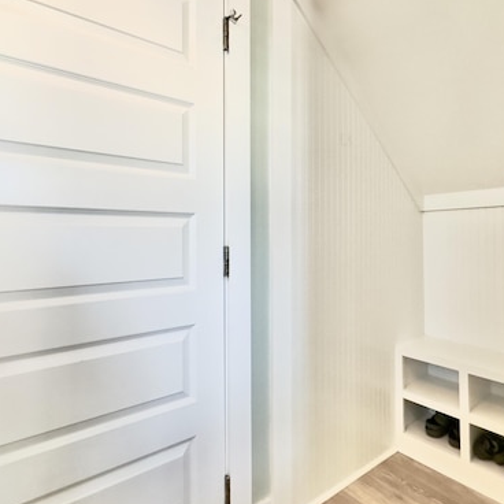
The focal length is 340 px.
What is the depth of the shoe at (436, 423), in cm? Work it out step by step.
Edges: (424, 425), (450, 425)
Actual size across the line of sight ≈ 13.9 cm
Size in the image = 450 − 424 = 26 px
Distance from the camera = focal length × actual size ÷ size in the image = 340 × 13.9 ÷ 26 = 181.8 cm
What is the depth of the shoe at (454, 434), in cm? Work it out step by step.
Edges: (454, 419), (455, 448)
Actual size across the line of sight ≈ 15.0 cm
Size in the image = √((455 − 454)² + (448 − 419)²) = 29 px
Distance from the camera = focal length × actual size ÷ size in the image = 340 × 15.0 ÷ 29 = 175.9 cm
